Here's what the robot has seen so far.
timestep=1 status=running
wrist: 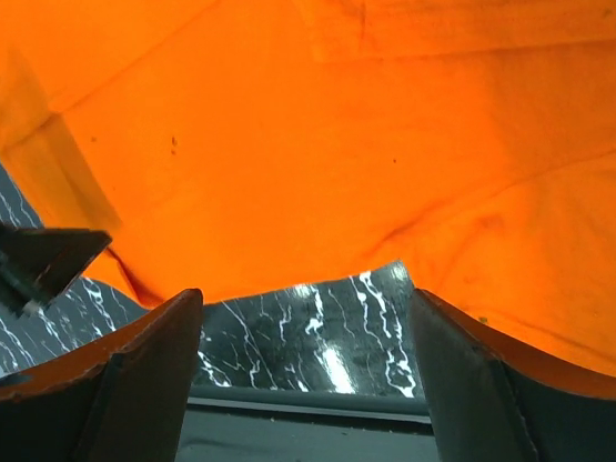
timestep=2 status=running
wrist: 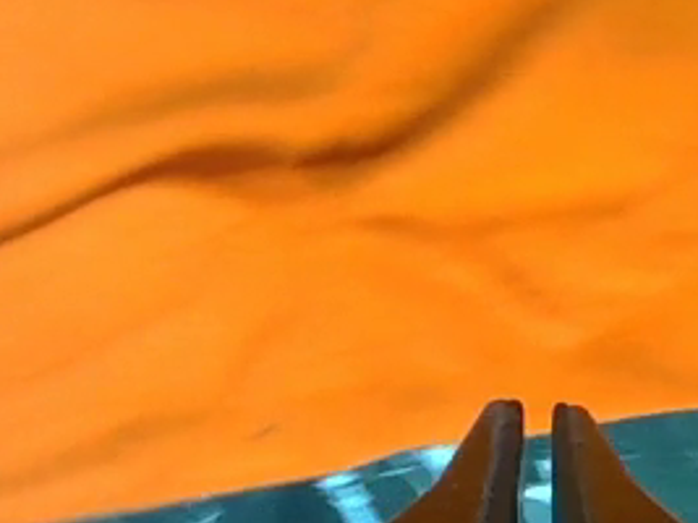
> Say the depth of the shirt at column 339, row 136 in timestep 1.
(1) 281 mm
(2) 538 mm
1
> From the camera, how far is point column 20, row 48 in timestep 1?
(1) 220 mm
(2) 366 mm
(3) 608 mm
2
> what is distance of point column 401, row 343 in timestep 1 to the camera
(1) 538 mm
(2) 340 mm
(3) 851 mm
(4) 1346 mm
2
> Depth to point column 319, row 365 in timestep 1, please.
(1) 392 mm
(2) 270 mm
1
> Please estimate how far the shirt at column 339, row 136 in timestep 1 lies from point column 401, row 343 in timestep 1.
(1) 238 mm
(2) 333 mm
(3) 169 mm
3
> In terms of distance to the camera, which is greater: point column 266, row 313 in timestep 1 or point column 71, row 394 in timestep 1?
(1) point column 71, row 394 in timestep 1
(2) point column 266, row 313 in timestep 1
2
